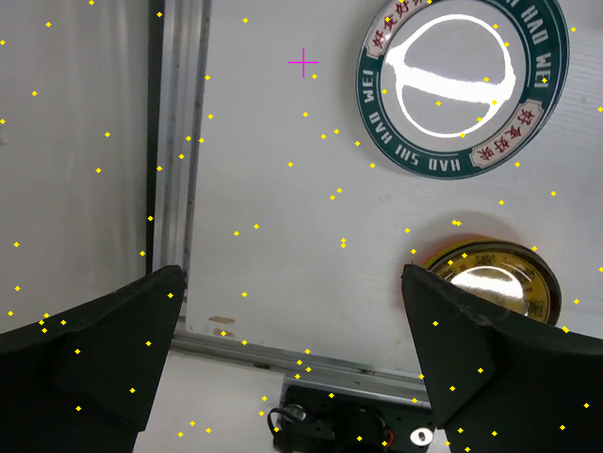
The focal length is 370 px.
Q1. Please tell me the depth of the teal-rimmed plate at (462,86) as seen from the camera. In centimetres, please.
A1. ~34.1 centimetres.

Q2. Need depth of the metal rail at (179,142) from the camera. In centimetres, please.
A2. ~39.5 centimetres.

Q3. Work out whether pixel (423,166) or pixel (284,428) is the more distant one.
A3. Pixel (284,428).

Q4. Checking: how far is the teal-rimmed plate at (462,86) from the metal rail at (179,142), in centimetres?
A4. ~28.9 centimetres.

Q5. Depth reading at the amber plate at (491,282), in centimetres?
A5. ~39.2 centimetres.

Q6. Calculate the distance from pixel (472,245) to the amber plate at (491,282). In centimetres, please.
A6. ~5.0 centimetres.

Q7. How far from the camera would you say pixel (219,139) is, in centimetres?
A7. ~38.1 centimetres.

